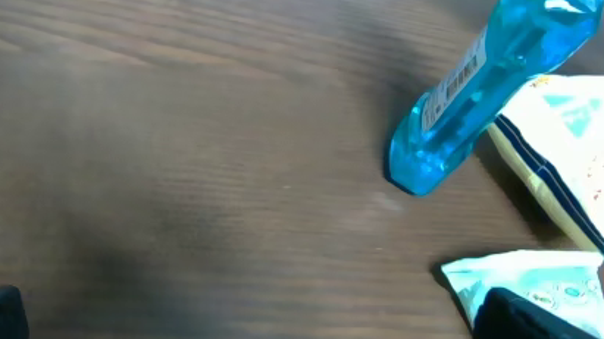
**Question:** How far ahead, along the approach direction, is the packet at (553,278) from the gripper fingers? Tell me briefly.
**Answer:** Close to 4.2 inches.

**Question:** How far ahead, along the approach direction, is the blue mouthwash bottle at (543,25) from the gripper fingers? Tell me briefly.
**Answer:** Close to 4.9 inches.

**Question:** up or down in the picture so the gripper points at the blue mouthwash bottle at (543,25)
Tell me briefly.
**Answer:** Up, in the camera frame.

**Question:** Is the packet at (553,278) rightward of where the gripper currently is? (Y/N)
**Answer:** Y

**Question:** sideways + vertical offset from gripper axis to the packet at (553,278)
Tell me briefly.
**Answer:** Go 5.9 inches right and 3.4 inches down.

